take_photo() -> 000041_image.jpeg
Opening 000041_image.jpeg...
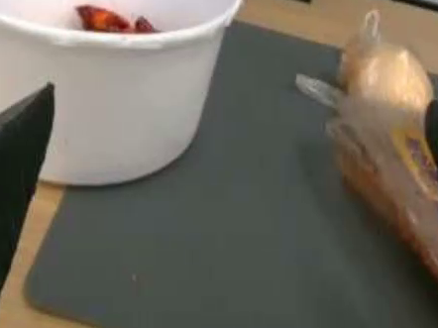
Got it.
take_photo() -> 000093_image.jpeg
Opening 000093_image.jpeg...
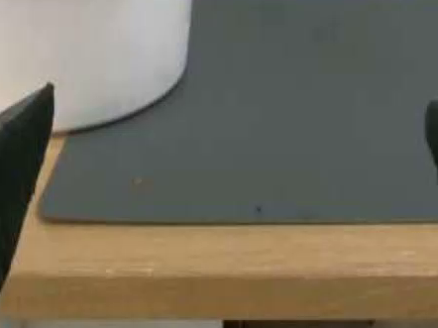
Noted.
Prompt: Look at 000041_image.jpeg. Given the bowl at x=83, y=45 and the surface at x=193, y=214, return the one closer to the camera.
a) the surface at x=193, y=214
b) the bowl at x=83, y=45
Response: b

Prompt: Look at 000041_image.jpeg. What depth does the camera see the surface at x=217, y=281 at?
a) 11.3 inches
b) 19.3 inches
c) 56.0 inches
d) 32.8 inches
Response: a

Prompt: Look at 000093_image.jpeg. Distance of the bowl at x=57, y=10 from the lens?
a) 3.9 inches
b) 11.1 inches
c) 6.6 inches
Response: b

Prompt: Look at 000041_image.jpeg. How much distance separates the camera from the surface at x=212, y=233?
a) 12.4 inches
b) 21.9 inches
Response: a

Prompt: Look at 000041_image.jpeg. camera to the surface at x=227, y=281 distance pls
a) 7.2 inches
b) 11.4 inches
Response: b

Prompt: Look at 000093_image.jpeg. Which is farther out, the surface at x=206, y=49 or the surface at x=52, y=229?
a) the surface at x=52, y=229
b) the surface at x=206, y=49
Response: b

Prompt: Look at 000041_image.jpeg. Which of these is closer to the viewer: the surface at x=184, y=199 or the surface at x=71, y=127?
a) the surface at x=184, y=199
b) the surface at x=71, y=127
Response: b

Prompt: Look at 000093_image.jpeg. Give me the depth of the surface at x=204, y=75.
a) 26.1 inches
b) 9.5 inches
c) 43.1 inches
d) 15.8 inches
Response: d

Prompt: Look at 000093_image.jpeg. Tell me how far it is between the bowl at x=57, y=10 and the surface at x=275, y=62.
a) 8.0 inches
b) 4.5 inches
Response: a

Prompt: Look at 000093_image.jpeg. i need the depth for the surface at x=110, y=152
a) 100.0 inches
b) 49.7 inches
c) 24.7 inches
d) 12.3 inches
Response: d

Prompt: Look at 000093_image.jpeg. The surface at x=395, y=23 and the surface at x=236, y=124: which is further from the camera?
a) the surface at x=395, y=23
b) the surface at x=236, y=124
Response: a

